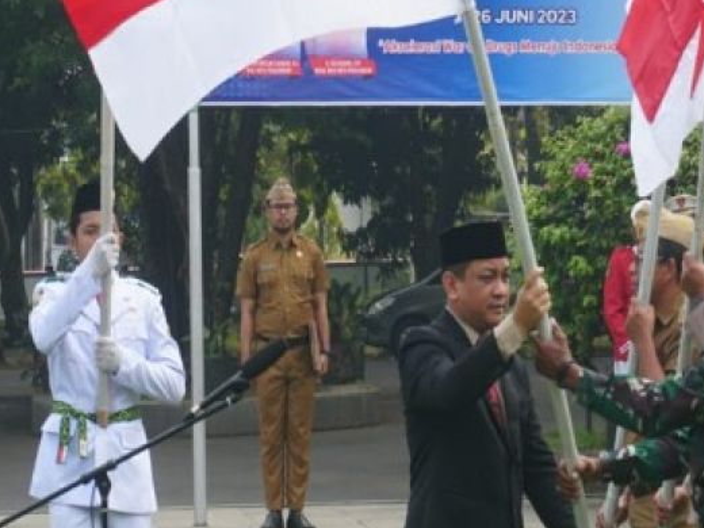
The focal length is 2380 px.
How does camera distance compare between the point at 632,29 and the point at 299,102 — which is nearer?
the point at 632,29

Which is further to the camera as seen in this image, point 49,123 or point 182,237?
point 49,123

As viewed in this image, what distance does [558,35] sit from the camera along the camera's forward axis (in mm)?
15828

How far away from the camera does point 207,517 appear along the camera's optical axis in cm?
1644

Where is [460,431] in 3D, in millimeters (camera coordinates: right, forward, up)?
(330, 7203, -506)

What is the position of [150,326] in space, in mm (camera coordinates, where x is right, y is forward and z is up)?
(-794, 9409, -248)

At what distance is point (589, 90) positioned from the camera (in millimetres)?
15828

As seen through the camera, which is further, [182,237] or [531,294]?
[182,237]

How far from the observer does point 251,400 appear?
25.6m

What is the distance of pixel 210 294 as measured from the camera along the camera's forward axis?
31.9m

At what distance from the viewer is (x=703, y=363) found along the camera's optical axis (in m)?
6.88

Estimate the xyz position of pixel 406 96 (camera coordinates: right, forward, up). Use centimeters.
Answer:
(37, 1586, 111)

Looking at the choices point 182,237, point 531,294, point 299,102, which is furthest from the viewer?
point 182,237

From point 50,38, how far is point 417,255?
423 inches

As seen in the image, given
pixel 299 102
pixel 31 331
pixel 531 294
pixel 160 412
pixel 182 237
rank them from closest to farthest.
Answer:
pixel 531 294, pixel 31 331, pixel 299 102, pixel 160 412, pixel 182 237

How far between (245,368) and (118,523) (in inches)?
87.2

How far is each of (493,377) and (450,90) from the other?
9164 millimetres

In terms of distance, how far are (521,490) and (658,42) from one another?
59.1 inches

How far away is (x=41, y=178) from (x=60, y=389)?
149 feet

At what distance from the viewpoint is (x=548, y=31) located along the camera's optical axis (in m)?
15.8

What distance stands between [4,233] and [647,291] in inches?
1390

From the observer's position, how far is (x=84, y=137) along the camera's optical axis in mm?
36973

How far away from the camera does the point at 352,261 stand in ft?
162
